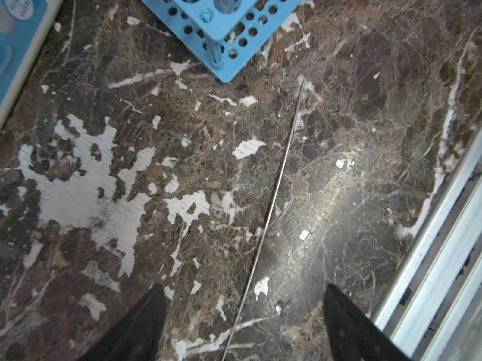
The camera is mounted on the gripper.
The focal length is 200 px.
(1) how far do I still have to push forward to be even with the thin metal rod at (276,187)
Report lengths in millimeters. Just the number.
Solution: 89
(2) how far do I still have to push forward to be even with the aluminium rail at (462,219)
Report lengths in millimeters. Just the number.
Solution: 72
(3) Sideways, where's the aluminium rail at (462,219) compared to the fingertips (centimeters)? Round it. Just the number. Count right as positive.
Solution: 18
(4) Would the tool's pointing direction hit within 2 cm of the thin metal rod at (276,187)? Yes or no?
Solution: No.
